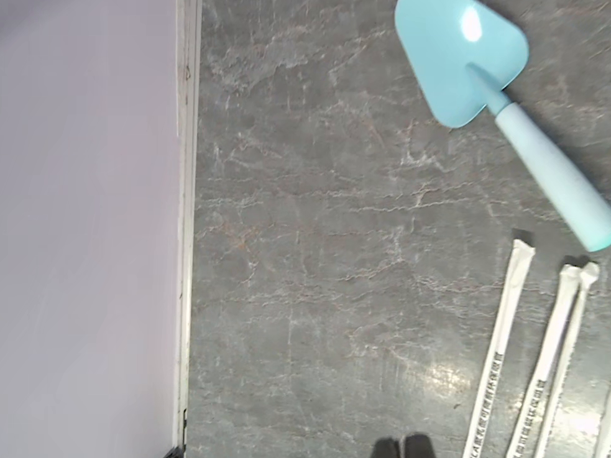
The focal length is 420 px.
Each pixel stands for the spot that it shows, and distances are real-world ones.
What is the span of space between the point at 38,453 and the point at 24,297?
0.143 metres

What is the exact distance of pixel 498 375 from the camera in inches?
11.50

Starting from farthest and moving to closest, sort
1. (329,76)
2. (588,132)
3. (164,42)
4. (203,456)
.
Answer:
(203,456)
(164,42)
(329,76)
(588,132)

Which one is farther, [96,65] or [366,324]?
[96,65]

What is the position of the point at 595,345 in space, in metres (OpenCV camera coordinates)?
(0.200, 0.076, 0.256)

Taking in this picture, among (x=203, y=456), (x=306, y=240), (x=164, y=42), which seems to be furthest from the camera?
(x=203, y=456)

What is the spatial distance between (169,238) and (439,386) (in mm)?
317

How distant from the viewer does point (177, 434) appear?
0.545 m

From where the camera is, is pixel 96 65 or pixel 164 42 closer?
pixel 96 65

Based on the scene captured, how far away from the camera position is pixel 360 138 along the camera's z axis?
329 mm

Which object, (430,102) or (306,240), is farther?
(306,240)

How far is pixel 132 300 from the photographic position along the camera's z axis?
47.5 centimetres

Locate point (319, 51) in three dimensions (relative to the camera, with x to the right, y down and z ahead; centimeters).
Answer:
(1.4, -13.2, 33.6)

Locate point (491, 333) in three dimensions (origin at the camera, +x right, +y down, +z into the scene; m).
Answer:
(0.140, 0.073, 0.293)

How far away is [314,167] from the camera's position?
1.161 feet

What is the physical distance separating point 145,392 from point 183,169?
0.792ft

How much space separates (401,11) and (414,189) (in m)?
0.117

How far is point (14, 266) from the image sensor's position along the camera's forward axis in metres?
0.386

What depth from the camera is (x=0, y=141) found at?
0.359 metres

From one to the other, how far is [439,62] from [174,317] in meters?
0.394

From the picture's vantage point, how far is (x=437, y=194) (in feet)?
0.987

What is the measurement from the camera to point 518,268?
27.2 cm

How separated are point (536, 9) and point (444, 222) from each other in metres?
0.148
